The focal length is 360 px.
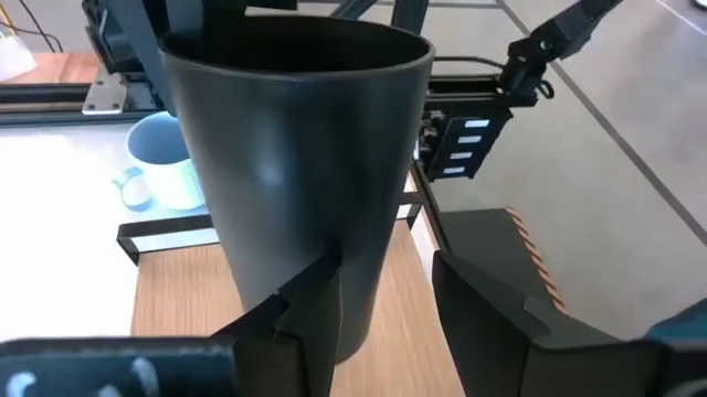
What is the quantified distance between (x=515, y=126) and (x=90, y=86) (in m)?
1.94

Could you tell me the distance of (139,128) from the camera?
399 millimetres

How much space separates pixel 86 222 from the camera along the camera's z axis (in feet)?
1.44

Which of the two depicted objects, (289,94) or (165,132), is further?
(165,132)

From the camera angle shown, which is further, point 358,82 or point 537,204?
point 537,204

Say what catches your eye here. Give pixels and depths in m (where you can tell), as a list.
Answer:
- pale blue mug (166, 163)
- light-wood shelf (177, 288): 0.245 m
- black cup (295, 165): 0.088 m

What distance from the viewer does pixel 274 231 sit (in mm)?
101

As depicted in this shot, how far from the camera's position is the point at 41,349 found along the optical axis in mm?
35

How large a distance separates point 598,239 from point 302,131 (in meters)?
1.80

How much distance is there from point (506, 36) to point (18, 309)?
9.951 ft

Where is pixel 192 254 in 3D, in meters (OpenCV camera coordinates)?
(-0.120, 0.038, 0.260)

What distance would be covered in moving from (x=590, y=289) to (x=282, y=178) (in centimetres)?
160.9

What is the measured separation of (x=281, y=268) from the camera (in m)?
0.11

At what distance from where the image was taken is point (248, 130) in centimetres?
8.2

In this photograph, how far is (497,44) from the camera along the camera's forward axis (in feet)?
8.39

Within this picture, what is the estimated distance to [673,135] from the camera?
6.852ft

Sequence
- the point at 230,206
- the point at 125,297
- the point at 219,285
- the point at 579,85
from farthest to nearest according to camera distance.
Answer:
the point at 579,85
the point at 125,297
the point at 219,285
the point at 230,206

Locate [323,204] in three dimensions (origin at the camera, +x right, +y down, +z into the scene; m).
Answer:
(-0.009, 0.001, 0.097)
